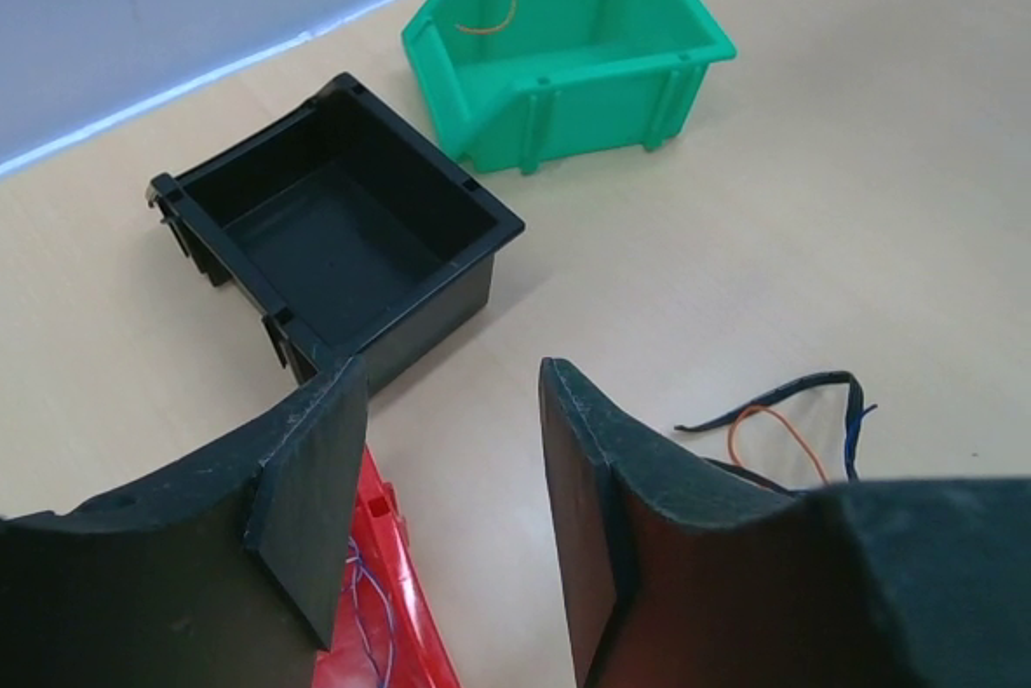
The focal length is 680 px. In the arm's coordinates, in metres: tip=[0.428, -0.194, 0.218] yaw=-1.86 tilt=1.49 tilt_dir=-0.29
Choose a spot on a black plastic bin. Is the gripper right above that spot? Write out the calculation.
Black plastic bin: pixel (356, 234)
Spot straight below the gripper: (451, 576)
Offset right in the picture ≈ -0.061 m
Offset up in the picture ≈ 0.192 m
Picture right, in the arm's axes = (cos(yaw), sin(yaw)) = (cos(-1.86), sin(-1.86)) = (-0.285, -0.958)
Picture up, in the arm's axes = (-sin(yaw), cos(yaw)) = (0.958, -0.285)
Move = offset right × picture right + offset up × picture up = -0.061 × (-0.285, -0.958) + 0.192 × (0.958, -0.285) = (0.201, 0.004) m
Goal = tip + move = (0.428, -0.194) + (0.201, 0.004) = (0.629, -0.190) m
Distance to move = √(0.201² + 0.004²) = 0.201 m
Lined up (within 0.02 m)? 0.201 ≥ 0.02, so no
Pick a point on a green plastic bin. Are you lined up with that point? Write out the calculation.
Green plastic bin: pixel (610, 42)
Spot straight below the gripper: (451, 576)
Offset right in the picture ≈ 0.110 m
Offset up in the picture ≈ 0.368 m
Picture right, in the arm's axes = (cos(yaw), sin(yaw)) = (cos(-1.86), sin(-1.86)) = (-0.285, -0.958)
Picture up, in the arm's axes = (-sin(yaw), cos(yaw)) = (0.958, -0.285)
Move = offset right × picture right + offset up × picture up = 0.110 × (-0.285, -0.958) + 0.368 × (0.958, -0.285) = (0.321, -0.210) m
Goal = tip + move = (0.428, -0.194) + (0.321, -0.210) = (0.749, -0.404) m
Distance to move = √(0.321² + (-0.210)²) = 0.384 m
Lined up (within 0.02 m)? 0.384 ≥ 0.02, so no
